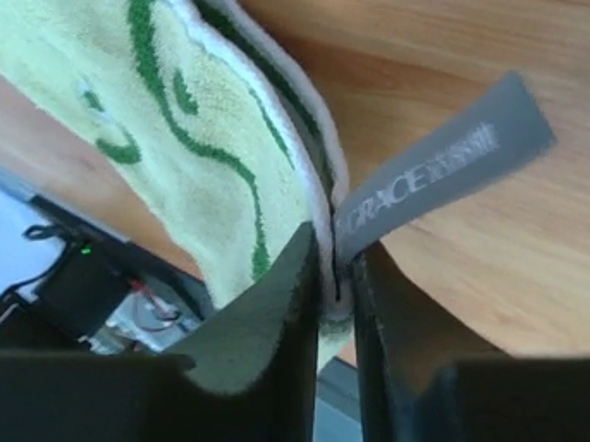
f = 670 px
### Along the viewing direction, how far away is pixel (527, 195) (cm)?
Roughly 15.6cm.

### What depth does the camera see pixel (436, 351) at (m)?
About 0.079m.

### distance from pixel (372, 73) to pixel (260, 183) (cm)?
Estimated: 4.8cm.

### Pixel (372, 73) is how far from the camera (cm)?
The depth is 15.4cm.

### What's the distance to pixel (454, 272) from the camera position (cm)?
Looks like 21.6cm.

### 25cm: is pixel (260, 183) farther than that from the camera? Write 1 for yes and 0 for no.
0

